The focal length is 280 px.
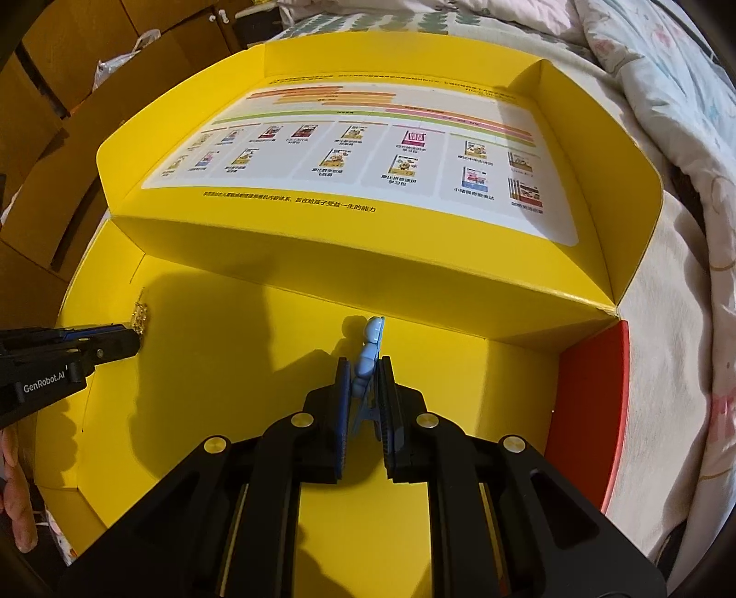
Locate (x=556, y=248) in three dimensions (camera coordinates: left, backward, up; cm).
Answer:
(-8.1, -9.8, 2.0)

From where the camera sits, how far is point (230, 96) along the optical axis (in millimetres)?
225

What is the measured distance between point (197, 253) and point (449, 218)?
0.146 metres

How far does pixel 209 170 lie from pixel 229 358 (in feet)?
0.385

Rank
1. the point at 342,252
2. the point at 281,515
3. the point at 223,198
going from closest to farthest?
the point at 281,515, the point at 342,252, the point at 223,198

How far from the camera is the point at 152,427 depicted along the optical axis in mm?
131

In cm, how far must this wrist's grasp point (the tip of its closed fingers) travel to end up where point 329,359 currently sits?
2.2

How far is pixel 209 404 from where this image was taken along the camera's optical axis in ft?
0.445

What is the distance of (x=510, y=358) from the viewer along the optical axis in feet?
0.421

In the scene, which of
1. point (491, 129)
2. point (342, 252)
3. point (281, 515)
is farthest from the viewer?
point (491, 129)

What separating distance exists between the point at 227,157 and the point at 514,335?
0.197 metres

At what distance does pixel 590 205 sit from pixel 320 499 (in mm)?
200

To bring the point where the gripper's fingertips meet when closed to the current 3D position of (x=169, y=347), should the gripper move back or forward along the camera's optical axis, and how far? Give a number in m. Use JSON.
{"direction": "forward", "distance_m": 0.025}

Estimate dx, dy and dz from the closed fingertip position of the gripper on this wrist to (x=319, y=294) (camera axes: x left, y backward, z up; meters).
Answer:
(0.025, -0.021, 0.037)

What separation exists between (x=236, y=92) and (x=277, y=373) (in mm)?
292

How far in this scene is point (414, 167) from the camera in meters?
0.129

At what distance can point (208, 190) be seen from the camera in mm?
138

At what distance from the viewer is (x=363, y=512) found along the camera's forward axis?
4.13 inches

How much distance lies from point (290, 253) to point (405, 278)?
52mm

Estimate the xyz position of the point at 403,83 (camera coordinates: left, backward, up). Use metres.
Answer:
(-0.036, -0.205, 0.192)

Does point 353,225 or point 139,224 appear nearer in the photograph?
point 353,225

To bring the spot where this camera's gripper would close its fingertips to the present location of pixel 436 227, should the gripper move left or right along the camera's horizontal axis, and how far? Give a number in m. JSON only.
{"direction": "right", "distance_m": 0.028}

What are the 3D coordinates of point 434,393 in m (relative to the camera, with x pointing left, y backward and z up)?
(-0.034, -0.126, -0.046)

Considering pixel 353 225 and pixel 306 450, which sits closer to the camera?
pixel 306 450

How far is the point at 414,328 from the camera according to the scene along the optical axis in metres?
0.141

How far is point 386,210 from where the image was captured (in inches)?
4.49

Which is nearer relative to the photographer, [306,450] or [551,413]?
[306,450]
